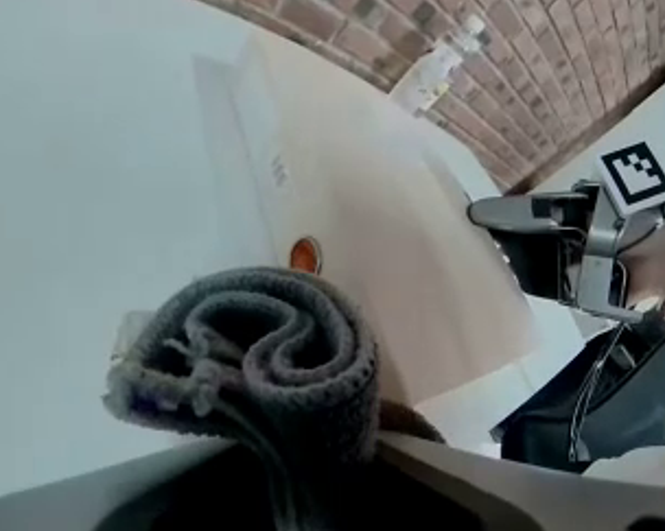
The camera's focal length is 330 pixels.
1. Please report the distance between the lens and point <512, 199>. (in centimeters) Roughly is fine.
About 29 centimeters.
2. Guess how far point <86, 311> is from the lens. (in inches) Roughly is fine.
About 5 inches.
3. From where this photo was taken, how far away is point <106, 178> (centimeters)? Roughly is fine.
About 17 centimeters.
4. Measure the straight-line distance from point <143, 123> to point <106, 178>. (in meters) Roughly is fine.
About 0.07 meters.
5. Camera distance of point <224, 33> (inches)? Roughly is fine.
About 15 inches.
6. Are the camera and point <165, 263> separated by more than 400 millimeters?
No.
